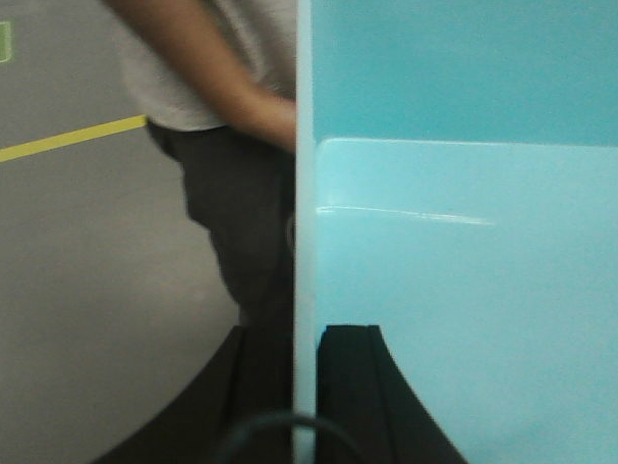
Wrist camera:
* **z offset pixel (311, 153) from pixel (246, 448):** 5.8 centimetres.
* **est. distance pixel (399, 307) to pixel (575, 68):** 13.9 centimetres.
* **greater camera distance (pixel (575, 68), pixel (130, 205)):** Pixel (130, 205).
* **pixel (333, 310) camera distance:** 21.6 centimetres.
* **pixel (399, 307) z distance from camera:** 21.3 centimetres.
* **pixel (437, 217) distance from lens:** 22.9 centimetres.
